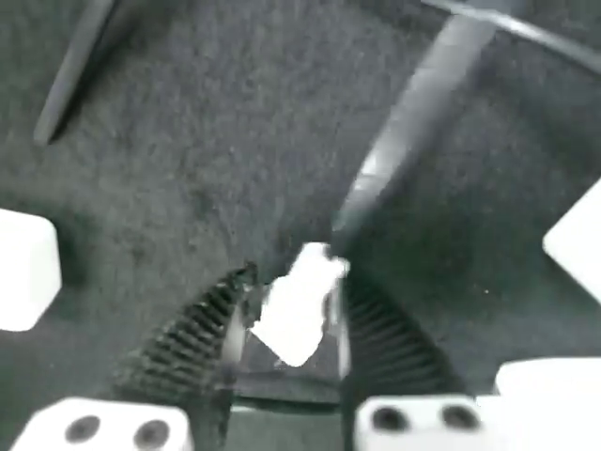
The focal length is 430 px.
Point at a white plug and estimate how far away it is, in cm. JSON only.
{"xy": [298, 302], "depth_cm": 12.5}
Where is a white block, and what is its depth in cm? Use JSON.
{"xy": [23, 273], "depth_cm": 13.3}
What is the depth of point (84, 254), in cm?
13.7
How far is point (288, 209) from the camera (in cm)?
12.6
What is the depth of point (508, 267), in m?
0.130
